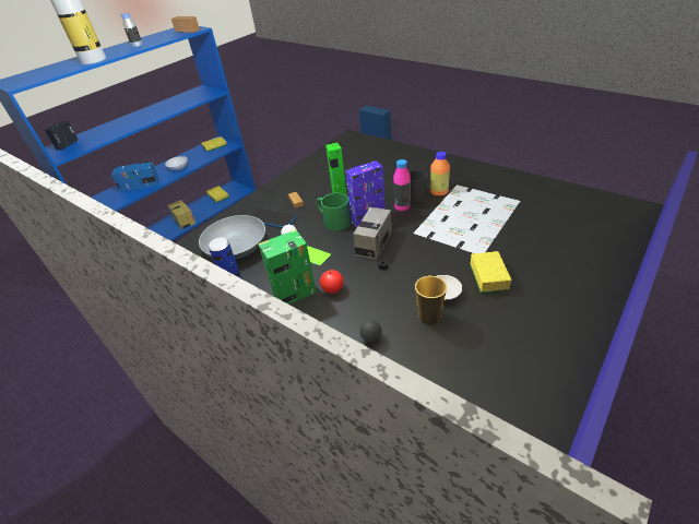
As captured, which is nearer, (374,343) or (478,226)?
(374,343)

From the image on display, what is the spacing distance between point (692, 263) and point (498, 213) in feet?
4.20

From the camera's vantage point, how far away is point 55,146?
160.8cm

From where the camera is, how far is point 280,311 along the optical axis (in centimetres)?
38.7

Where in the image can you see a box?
(365, 190)

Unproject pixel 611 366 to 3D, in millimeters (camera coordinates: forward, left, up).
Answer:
(692, -419, -167)

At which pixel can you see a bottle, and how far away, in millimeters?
(402, 186), 1297 millimeters

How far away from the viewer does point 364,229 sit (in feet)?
3.83

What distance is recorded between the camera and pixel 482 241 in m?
1.21

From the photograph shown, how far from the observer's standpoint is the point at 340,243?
1258mm

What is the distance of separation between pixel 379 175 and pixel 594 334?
2.185 ft

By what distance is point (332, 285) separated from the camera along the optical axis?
1.07 meters

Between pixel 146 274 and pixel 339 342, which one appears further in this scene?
pixel 146 274

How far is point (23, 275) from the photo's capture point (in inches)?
91.77

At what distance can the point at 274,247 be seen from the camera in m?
1.01

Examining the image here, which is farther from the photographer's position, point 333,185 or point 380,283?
point 333,185

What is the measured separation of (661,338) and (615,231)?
0.77 meters

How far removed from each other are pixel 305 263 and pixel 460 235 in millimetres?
473

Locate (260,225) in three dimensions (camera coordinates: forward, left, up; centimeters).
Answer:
(130.3, 26.8, 11.0)
